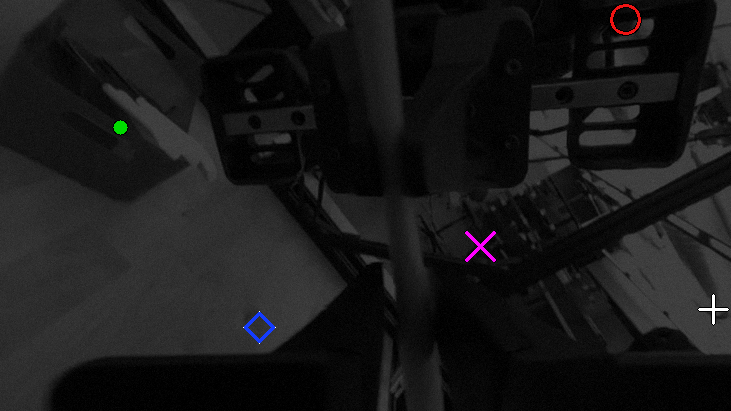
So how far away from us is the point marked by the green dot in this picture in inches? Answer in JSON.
{"value_in": 10.9}

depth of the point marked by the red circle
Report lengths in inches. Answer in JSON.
{"value_in": 5.4}

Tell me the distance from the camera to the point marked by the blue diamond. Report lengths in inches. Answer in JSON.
{"value_in": 15.7}

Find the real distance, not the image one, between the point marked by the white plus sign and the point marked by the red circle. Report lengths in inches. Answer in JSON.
{"value_in": 200.0}

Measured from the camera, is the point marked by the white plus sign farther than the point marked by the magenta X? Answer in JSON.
{"value": false}

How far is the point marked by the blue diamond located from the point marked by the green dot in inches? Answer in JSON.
{"value_in": 9.3}

